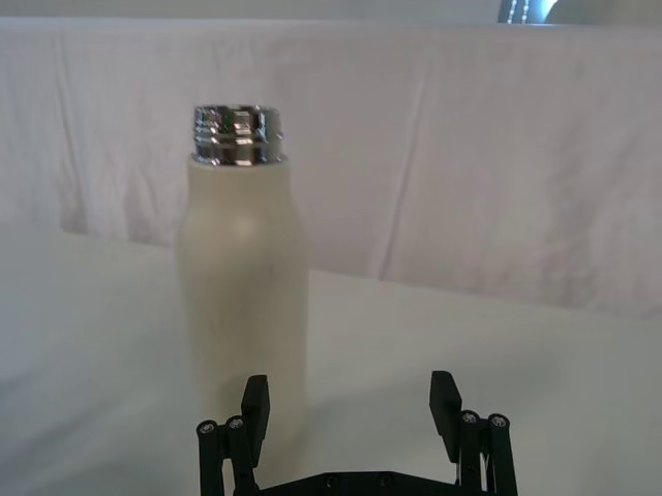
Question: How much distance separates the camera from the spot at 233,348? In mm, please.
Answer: It's roughly 201 mm from the lens.

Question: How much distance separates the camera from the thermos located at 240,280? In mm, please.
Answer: It's roughly 184 mm from the lens.

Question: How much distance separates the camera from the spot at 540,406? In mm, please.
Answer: It's roughly 332 mm from the lens.

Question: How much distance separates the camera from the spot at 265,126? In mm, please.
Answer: It's roughly 172 mm from the lens.

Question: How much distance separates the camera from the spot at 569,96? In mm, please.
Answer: It's roughly 460 mm from the lens.

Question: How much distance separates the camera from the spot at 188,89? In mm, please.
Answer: It's roughly 569 mm from the lens.

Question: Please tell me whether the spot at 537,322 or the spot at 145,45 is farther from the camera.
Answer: Probably the spot at 145,45.

